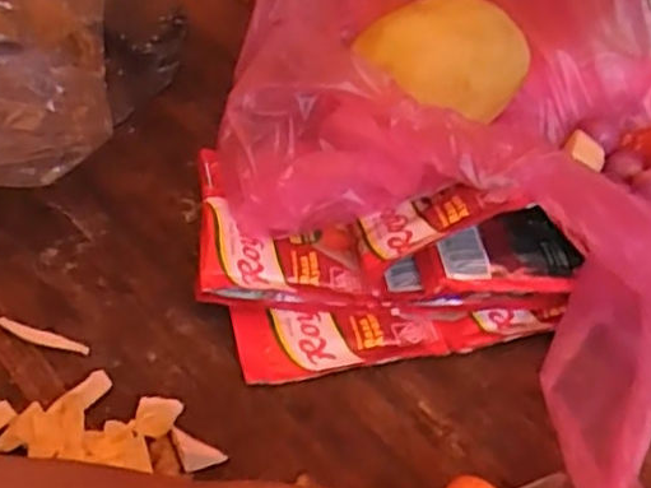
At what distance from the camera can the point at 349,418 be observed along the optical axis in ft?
0.953

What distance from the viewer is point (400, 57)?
323 mm

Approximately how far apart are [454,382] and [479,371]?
1.2 cm

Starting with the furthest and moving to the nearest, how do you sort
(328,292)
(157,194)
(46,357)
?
(157,194)
(328,292)
(46,357)

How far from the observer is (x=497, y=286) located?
31.1 centimetres

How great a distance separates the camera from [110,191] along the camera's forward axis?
1.130ft

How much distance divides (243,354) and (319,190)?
0.066 m

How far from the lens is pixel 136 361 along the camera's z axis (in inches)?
11.49

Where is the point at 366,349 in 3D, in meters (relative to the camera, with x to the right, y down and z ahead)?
(0.015, 0.039, 0.307)

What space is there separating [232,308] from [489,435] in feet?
0.338

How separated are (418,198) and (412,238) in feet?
0.068

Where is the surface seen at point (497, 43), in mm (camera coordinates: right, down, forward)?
(67, -78, 318)

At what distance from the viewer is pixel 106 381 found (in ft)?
0.922

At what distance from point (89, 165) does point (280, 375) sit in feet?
0.422

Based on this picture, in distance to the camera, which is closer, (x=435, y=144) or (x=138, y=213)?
(x=435, y=144)

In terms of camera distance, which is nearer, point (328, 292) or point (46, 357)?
point (46, 357)

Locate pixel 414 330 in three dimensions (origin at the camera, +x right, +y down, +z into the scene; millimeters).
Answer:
(34, 33, 316)

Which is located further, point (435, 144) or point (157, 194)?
point (157, 194)

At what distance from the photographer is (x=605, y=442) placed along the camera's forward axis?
258mm

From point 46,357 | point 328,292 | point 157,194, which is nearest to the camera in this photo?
point 46,357

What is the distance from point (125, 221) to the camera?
337mm

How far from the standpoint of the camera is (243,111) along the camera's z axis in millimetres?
312

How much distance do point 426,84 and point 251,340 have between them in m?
0.122
